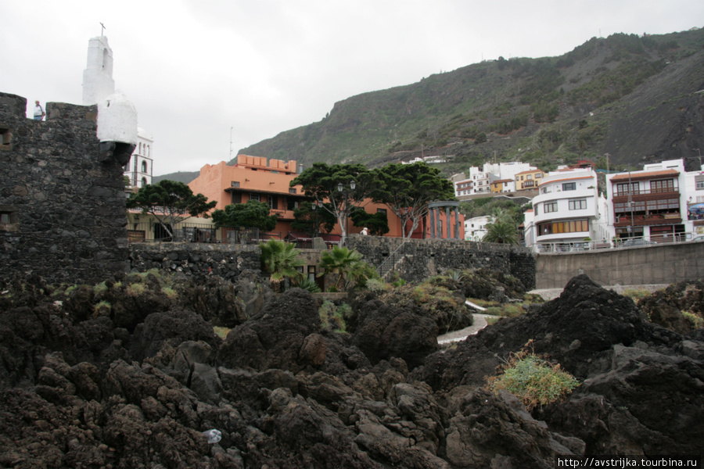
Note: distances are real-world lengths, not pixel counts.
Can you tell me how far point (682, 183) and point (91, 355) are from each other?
2095 inches

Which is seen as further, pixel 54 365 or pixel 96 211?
pixel 96 211

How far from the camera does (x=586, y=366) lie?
6.82 meters

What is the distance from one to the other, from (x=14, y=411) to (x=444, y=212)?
37332mm

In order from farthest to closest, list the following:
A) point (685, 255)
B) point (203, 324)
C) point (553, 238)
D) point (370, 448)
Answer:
point (553, 238)
point (685, 255)
point (203, 324)
point (370, 448)

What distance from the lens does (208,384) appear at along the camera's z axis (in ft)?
21.7

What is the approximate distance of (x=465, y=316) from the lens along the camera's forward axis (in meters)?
16.4

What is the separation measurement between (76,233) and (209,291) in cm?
386

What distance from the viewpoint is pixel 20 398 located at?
5355 millimetres

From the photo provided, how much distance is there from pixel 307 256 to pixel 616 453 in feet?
52.7

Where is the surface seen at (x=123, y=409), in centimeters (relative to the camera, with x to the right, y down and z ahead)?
(-251, 193, 536)

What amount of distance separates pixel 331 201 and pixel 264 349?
88.2 feet

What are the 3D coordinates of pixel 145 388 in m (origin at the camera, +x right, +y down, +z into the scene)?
(-2.45, 1.84, 5.81)

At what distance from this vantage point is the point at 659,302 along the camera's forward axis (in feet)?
38.7

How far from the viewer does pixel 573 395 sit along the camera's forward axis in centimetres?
603

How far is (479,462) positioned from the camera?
508 cm

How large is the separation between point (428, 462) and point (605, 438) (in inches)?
81.1

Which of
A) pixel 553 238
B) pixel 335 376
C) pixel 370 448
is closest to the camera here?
pixel 370 448

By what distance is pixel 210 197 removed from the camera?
36.3 metres

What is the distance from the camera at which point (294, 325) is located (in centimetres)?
909

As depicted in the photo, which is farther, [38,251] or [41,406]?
[38,251]

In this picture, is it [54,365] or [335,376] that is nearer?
[54,365]

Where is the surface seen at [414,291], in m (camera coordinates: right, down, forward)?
(2.28, 2.11, 17.91)
